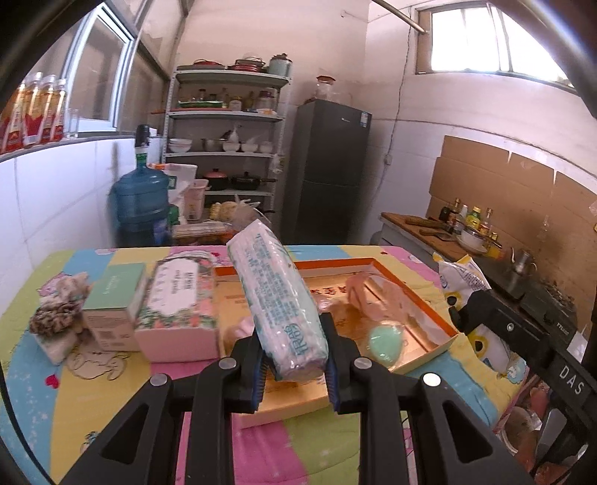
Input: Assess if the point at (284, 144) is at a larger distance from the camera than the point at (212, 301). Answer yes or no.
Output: Yes
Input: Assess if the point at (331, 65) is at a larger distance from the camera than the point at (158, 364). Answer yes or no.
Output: Yes
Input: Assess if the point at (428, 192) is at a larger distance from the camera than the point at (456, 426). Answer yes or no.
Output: Yes
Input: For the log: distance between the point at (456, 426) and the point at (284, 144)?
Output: 2.3 m
